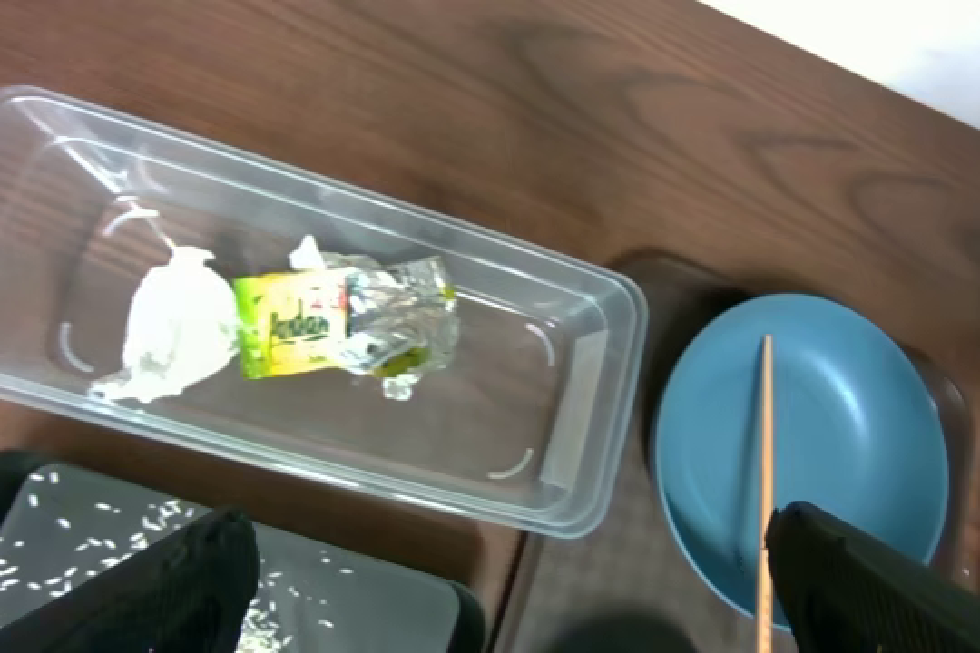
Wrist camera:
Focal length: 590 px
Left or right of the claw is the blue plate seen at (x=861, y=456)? To grasp the blue plate, the jaws have to slide right.
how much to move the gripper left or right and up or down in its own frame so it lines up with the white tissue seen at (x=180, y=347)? In the tool frame, pointing the fingers straight at the white tissue seen at (x=180, y=347) calls for a shift of 17.1 centimetres left and 7.2 centimetres down.
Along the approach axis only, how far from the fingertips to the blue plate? The along-axis distance from the fingertips to the blue plate works out to 25.9 centimetres.
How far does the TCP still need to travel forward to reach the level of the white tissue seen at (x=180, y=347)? Moving straight along its axis, the tool tip reaches the level of the white tissue seen at (x=180, y=347) after 19.9 centimetres.
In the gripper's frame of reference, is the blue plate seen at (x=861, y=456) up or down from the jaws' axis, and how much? In the tool frame, the vertical correction needed to align with the blue plate seen at (x=861, y=456) is 18.9 centimetres down.
